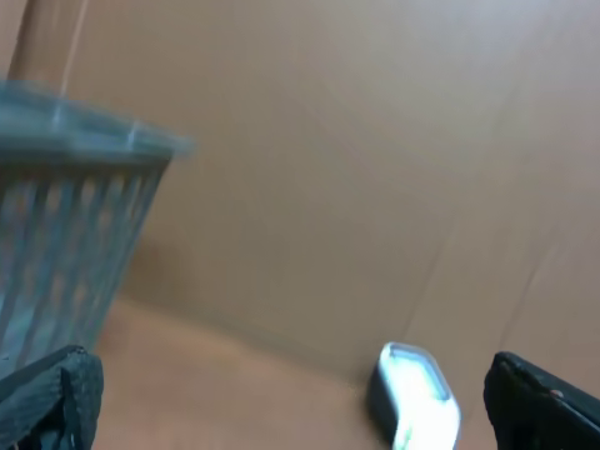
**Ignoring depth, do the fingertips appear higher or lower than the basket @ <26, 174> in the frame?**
Lower

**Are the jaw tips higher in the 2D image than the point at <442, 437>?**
Yes

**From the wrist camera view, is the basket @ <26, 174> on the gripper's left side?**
Yes

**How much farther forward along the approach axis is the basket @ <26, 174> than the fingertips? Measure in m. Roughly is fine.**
0.13m

